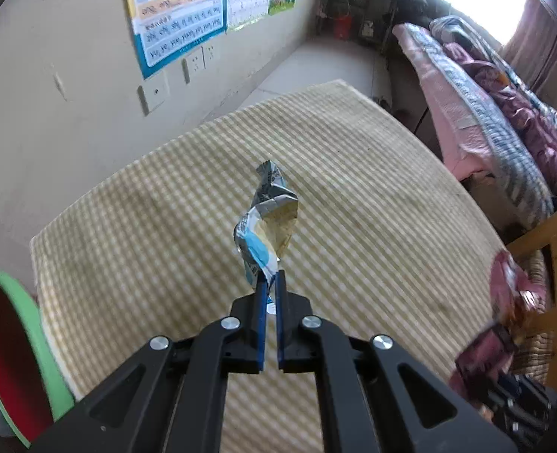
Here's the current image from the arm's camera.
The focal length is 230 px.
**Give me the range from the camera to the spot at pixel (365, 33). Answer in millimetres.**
Approx. 1469 mm.

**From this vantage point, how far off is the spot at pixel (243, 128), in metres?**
Approx. 0.256 m.

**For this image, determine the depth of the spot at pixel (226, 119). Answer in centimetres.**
Approx. 26.0 cm.

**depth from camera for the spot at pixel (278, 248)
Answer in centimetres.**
Approx. 14.2 cm.

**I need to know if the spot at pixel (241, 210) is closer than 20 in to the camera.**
Yes.

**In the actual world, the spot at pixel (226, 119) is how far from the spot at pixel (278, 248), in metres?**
Approx. 0.199 m.

